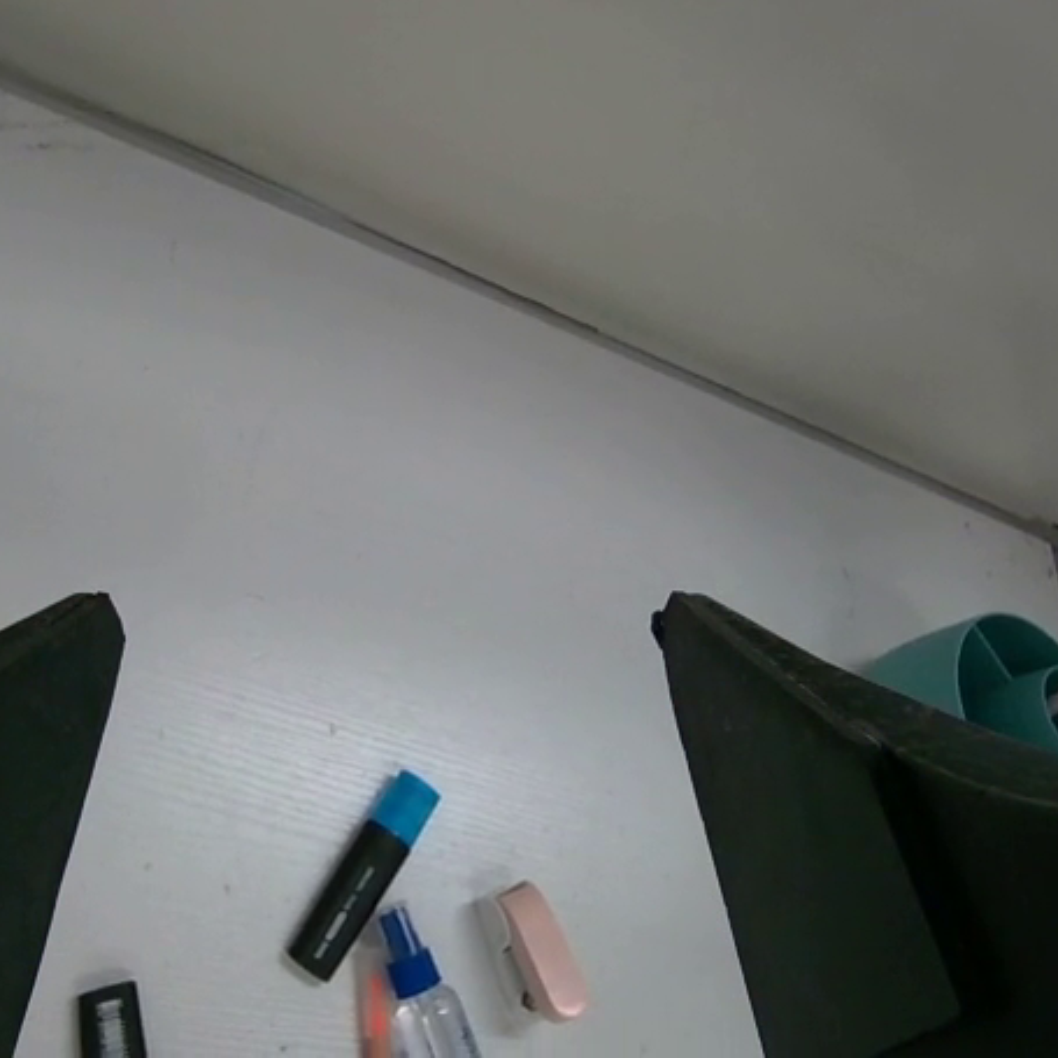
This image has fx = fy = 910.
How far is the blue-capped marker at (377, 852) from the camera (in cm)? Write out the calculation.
Physical size: about 10.5 cm
Opposite edges: (304, 970), (423, 781)
Size in pixels = sqrt((423 - 304)^2 + (970 - 781)^2) = 223 px
Depth = focal length * physical size / size in pixels = 910 * 10.5 / 223 = 42.8 cm
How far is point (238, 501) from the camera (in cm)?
51.3
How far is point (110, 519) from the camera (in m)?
0.48
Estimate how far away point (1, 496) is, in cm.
45.9
